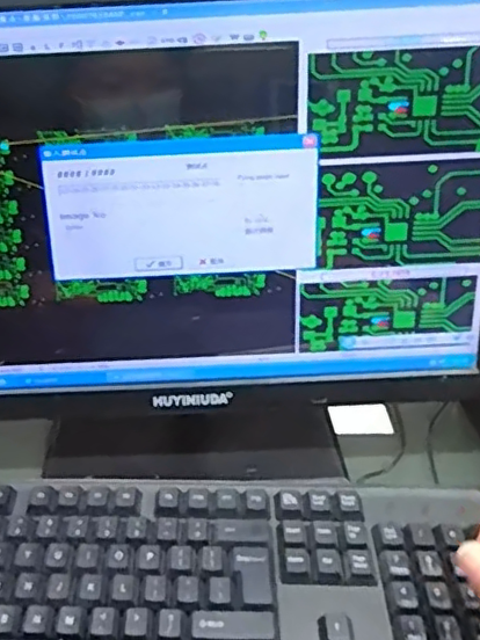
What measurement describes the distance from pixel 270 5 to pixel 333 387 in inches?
10.39

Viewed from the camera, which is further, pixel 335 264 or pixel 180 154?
pixel 335 264

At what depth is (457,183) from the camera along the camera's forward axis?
438mm

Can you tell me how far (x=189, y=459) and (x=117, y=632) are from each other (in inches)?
6.67

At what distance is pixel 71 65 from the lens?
0.816 m

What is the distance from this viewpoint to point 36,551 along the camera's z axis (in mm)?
426

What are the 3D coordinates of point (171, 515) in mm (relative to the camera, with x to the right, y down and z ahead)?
(-46, 124, 449)

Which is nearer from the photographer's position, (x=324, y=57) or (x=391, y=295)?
(x=324, y=57)

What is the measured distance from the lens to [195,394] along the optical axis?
1.595 ft

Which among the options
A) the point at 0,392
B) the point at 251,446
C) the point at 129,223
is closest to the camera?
the point at 129,223

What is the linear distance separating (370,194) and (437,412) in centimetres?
23.0

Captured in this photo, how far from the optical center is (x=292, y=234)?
0.443 m

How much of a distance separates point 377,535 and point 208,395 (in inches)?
5.49

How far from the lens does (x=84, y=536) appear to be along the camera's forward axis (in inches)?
17.08

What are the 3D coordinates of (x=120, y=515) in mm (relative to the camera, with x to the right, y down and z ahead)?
(-78, 124, 445)

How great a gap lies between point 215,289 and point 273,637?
0.673 feet

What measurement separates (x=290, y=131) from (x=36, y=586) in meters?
0.313

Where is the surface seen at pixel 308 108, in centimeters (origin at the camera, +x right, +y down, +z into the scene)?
(4.2, -13.1, 40.6)

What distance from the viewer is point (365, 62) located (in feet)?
1.301

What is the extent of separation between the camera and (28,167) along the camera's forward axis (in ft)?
1.333

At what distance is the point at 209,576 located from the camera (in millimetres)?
417

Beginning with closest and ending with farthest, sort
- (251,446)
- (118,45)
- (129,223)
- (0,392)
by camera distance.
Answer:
(118,45) < (129,223) < (0,392) < (251,446)
